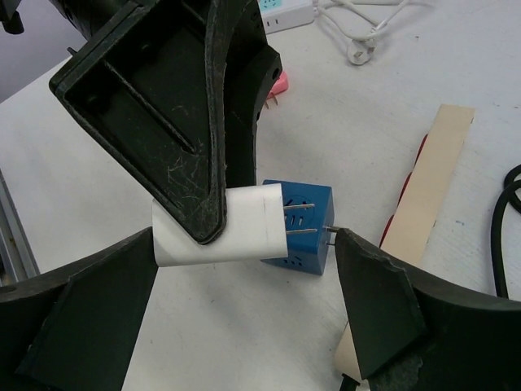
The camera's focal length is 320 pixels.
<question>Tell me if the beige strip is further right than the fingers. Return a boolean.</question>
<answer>True</answer>
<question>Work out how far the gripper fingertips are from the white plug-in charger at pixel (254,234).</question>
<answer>Approx. 0.9 inches.</answer>
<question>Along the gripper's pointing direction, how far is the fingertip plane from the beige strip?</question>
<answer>Approx. 1.8 inches.</answer>
